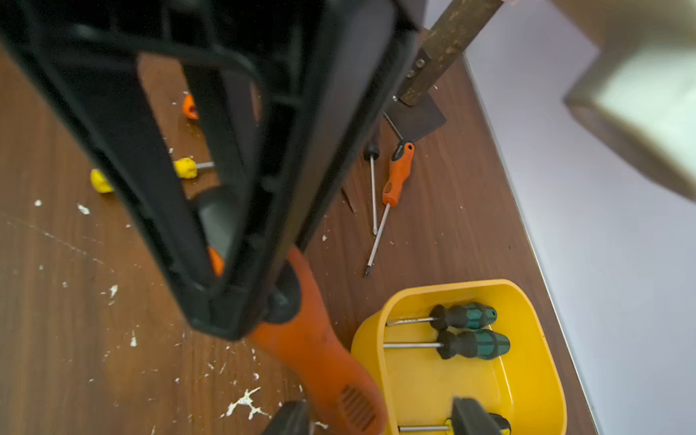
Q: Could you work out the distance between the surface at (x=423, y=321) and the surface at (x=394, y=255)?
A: Approx. 84 mm
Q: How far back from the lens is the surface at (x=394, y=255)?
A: Approx. 414 mm
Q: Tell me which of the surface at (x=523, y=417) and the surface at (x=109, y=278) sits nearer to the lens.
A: The surface at (x=109, y=278)
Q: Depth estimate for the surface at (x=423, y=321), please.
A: Approx. 367 mm
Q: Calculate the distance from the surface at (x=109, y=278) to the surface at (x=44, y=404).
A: Approx. 78 mm
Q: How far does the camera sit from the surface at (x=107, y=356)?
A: Approx. 232 mm
